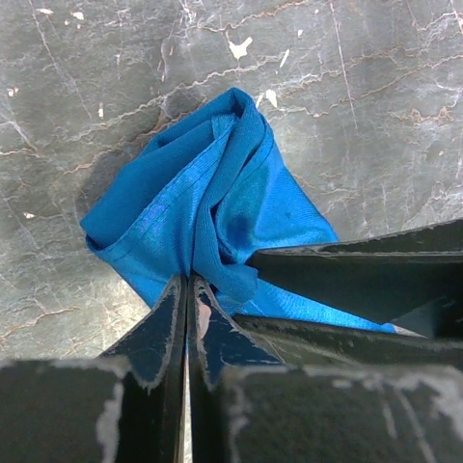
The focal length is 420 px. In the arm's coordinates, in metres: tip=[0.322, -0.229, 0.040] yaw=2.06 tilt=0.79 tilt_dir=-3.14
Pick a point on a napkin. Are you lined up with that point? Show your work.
Napkin: pixel (203, 203)
Spot straight below the gripper: (157, 264)
Offset right in the image ≈ 0.004 m
Offset up in the image ≈ 0.029 m
Image right, in the arm's axes = (cos(yaw), sin(yaw)) = (cos(2.06), sin(2.06)) = (-0.470, 0.883)
Image up, in the arm's axes = (-sin(yaw), cos(yaw)) = (-0.883, -0.470)
Move = offset right × image right + offset up × image up = 0.004 × (-0.470, 0.883) + 0.029 × (-0.883, -0.470) = (-0.027, -0.010) m
Target = tip + move = (0.322, -0.229) + (-0.027, -0.010) = (0.295, -0.239) m
Length of the move = √((-0.027)² + (-0.010)²) = 0.029 m
Lined up (within 0.02 m)? 0.029 ≥ 0.02, so no
